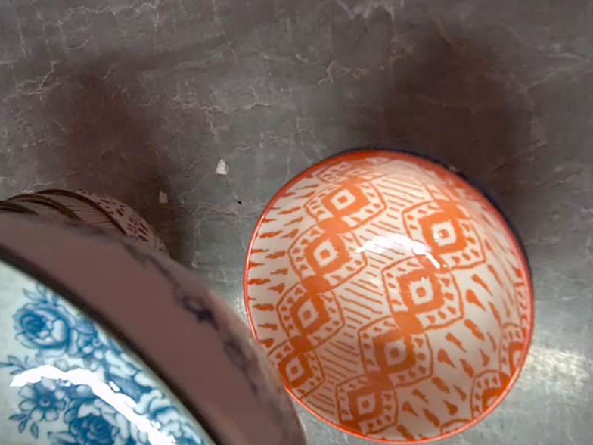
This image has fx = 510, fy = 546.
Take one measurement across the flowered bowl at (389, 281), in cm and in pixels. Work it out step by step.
Actual span: about 11.6 cm
Edge pixels: (312, 167), (471, 425)
Span in the image = sqrt((471 - 312)^2 + (425 - 167)^2) = 303 px
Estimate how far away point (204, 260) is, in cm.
32.1
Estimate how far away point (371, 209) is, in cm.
24.0
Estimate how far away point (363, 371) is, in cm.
25.0
